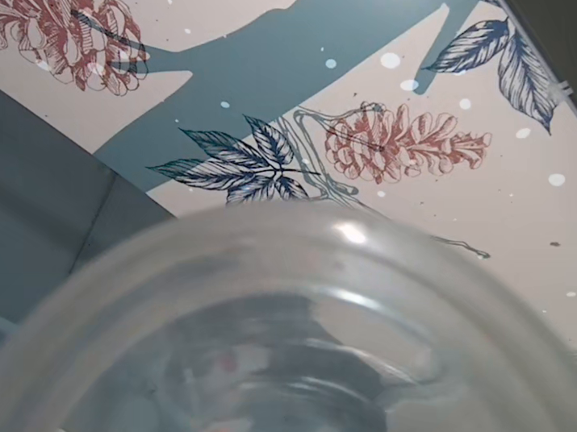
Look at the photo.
| depth of the spot at (239, 92) | 56.2 cm |
| range the spot at (239, 92) to the spot at (169, 90) | 7.9 cm |
| depth at the spot at (0, 22) | 54.8 cm |
| the spot at (269, 122) depth | 58.6 cm |
| measured depth of the spot at (301, 128) | 58.2 cm |
